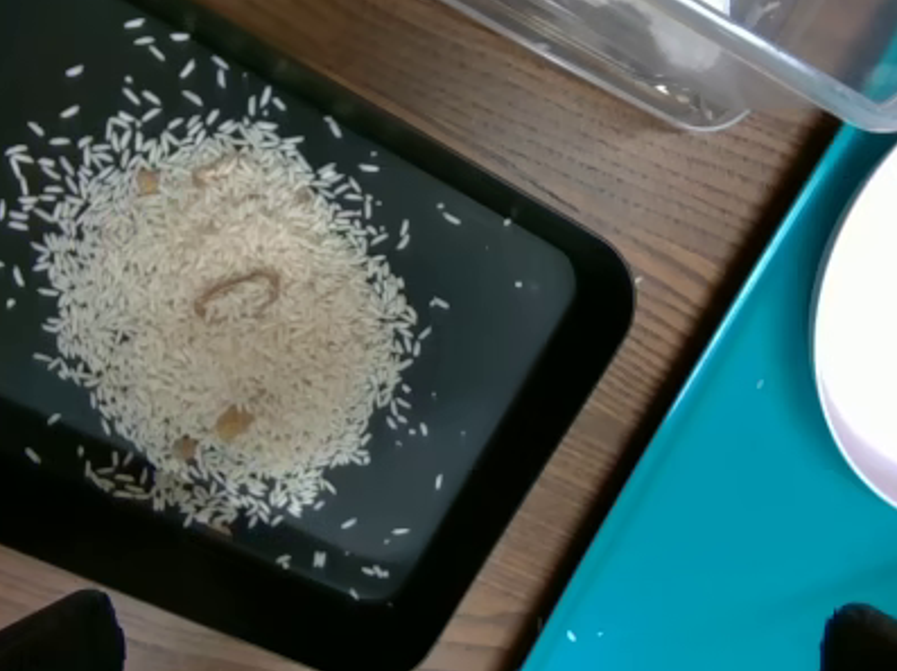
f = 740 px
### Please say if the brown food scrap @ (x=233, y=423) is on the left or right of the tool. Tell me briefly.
Left, I think.

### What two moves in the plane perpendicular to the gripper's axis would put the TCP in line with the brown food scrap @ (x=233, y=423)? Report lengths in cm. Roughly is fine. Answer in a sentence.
Go 9 centimeters left and 7 centimeters down.

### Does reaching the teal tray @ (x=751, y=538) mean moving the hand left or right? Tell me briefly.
Right, no doubt.

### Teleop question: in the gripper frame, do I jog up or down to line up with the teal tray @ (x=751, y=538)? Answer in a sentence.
The gripper should go down.

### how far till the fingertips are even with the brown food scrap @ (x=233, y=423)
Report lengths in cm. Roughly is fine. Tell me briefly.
17 centimeters ahead.

